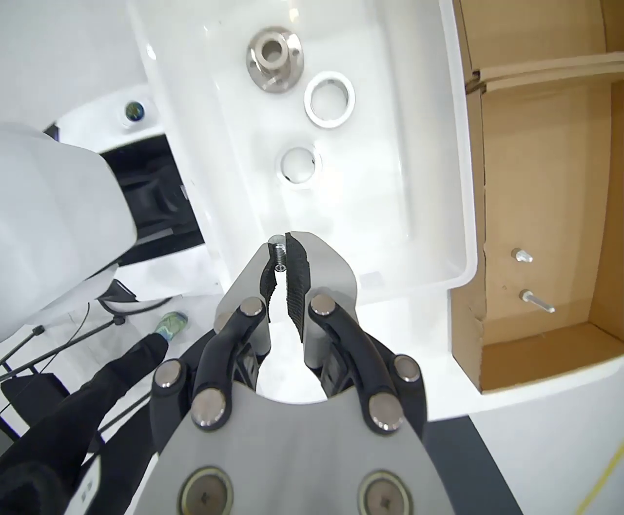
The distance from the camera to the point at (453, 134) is 16.5 centimeters.
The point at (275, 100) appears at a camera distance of 23.6 centimeters.
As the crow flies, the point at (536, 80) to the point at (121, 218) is 46.5 centimeters.
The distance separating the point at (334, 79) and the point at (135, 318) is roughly 139.7 centimeters.
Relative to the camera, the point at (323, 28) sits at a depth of 21.4 centimeters.
